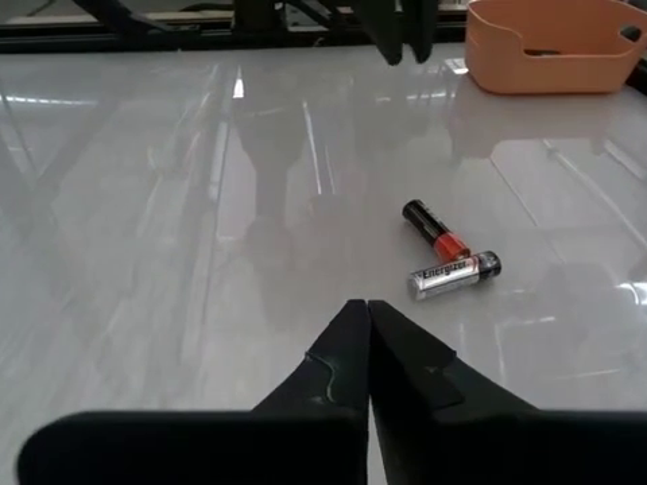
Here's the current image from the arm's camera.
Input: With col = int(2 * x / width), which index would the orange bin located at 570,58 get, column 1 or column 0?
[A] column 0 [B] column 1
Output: B
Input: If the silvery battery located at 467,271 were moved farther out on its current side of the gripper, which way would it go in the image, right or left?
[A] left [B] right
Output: B
